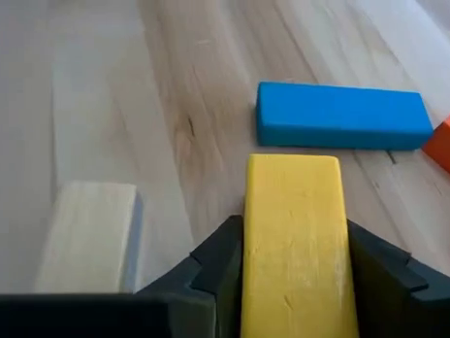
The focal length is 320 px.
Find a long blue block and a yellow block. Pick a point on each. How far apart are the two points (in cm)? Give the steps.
Long blue block: pixel (311, 116), depth ≈ 12.9 cm
Yellow block: pixel (299, 307), depth ≈ 7.9 cm
Offset across the image ≈ 5.9 cm
Depth offset = 12.9 − 7.9 = 5.0 cm
Straight-line distance = √(offset across the image² + depth offset²) = √(5.9² + 5.0²) = 7.7 cm
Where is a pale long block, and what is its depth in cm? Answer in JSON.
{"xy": [92, 243], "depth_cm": 9.5}
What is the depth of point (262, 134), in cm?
12.9
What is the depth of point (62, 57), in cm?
14.5
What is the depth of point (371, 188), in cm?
13.4
